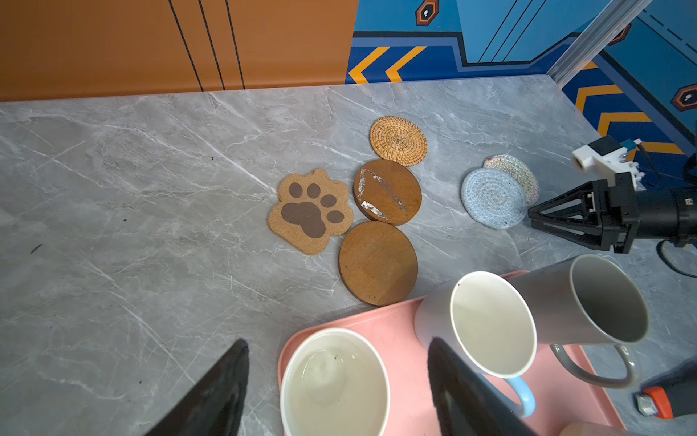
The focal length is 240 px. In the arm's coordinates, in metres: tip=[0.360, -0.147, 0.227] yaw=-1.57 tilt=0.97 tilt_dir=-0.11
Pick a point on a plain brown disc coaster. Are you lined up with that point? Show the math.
Plain brown disc coaster: at (378, 264)
Where the gripper would land if lowered vertically: (308, 356)
Offset right in the picture ≈ 0.090 m
Offset up in the picture ≈ 0.101 m
Picture right, in the arm's axes = (cos(yaw), sin(yaw)) = (cos(-1.57), sin(-1.57)) = (0.001, -1.000)
Picture up, in the arm's axes = (-sin(yaw), cos(yaw)) = (1.000, 0.001)
Move = offset right × picture right + offset up × picture up = 0.090 × (0.001, -1.000) + 0.101 × (1.000, 0.001) = (0.101, -0.090) m
Goal = tip + move = (0.360, -0.147) + (0.101, -0.090) = (0.461, -0.237) m
Length of the move = √(0.101² + (-0.090)²) = 0.135 m
Lined up (within 0.02 m)? 0.135 ≥ 0.02, so no
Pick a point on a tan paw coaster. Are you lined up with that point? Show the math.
Tan paw coaster: at (310, 215)
Where the gripper would land if lowered vertically: (308, 356)
Offset right in the picture ≈ -0.004 m
Offset up in the picture ≈ 0.164 m
Picture right, in the arm's axes = (cos(yaw), sin(yaw)) = (cos(-1.57), sin(-1.57)) = (0.001, -1.000)
Picture up, in the arm's axes = (-sin(yaw), cos(yaw)) = (1.000, 0.001)
Move = offset right × picture right + offset up × picture up = -0.004 × (0.001, -1.000) + 0.164 × (1.000, 0.001) = (0.164, 0.004) m
Goal = tip + move = (0.360, -0.147) + (0.164, 0.004) = (0.524, -0.143) m
Length of the move = √(0.164² + 0.004²) = 0.164 m
Lined up (within 0.02 m)? 0.164 ≥ 0.02, so no
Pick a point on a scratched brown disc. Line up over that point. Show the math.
Scratched brown disc: at (386, 185)
Where the gripper would land if lowered vertically: (308, 356)
Offset right in the picture ≈ 0.111 m
Offset up in the picture ≈ 0.219 m
Picture right, in the arm's axes = (cos(yaw), sin(yaw)) = (cos(-1.57), sin(-1.57)) = (0.001, -1.000)
Picture up, in the arm's axes = (-sin(yaw), cos(yaw)) = (1.000, 0.001)
Move = offset right × picture right + offset up × picture up = 0.111 × (0.001, -1.000) + 0.219 × (1.000, 0.001) = (0.219, -0.111) m
Goal = tip + move = (0.360, -0.147) + (0.219, -0.111) = (0.579, -0.258) m
Length of the move = √(0.219² + (-0.111)²) = 0.246 m
Lined up before the move (within 0.02 m)? 0.246 ≥ 0.02, so no
